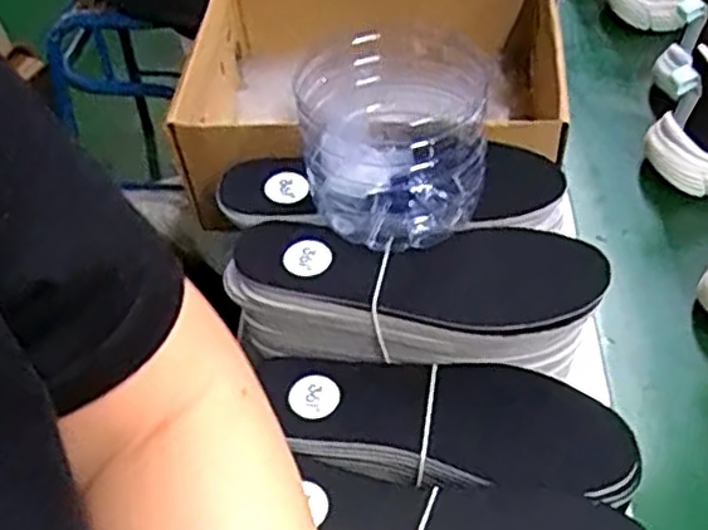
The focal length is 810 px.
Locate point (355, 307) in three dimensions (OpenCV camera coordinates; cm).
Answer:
(0.1, 2.3, 44.7)

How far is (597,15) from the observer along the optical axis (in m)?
0.789

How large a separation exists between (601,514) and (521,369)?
95 mm

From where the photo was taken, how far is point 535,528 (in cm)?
38.4

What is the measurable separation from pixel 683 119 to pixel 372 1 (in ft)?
0.906

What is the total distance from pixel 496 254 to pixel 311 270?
0.107 metres

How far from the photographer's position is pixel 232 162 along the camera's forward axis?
1.719 feet

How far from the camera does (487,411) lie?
0.435 metres

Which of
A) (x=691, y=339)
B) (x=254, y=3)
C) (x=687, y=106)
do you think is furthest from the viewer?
(x=254, y=3)

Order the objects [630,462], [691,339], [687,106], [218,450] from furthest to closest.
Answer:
[687,106], [691,339], [630,462], [218,450]

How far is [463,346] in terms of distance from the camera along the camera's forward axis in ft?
1.445

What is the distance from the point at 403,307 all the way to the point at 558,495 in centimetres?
12.7

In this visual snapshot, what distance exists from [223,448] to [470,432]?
0.202 m

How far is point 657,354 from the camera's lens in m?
0.547

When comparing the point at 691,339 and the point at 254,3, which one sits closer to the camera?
the point at 691,339

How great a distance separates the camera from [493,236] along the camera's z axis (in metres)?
0.474

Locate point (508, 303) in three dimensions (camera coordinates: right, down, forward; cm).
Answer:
(8.3, 2.1, 43.2)

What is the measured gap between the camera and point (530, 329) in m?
0.422

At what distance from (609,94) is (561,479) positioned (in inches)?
17.07

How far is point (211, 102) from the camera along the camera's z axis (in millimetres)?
631

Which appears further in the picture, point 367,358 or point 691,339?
point 691,339

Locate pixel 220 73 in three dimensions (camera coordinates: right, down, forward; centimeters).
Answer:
(-10.5, -15.2, 66.2)

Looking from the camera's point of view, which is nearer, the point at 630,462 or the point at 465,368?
the point at 630,462
